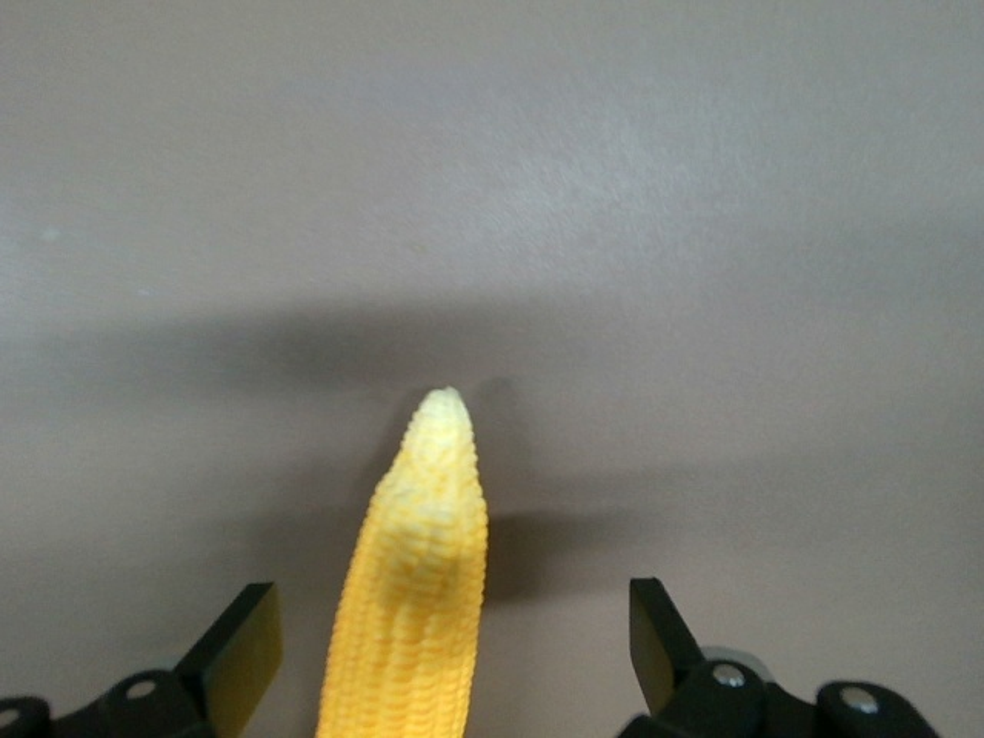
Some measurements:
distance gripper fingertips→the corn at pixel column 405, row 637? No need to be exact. 2 centimeters
